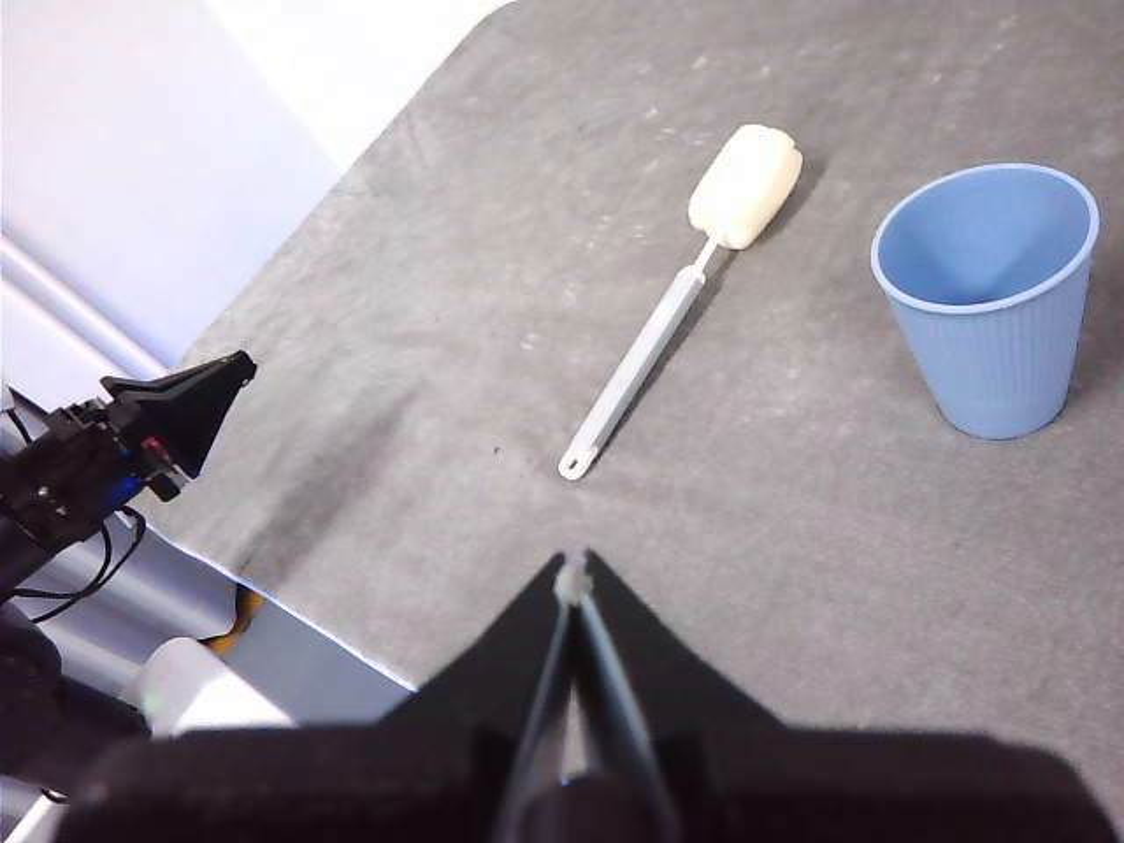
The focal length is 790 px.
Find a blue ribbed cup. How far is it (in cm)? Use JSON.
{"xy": [980, 255], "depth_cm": 35.6}
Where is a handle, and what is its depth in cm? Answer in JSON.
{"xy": [619, 394], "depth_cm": 48.6}
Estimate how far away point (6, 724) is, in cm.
43.1
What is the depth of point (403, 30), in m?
1.119
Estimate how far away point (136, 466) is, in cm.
46.2
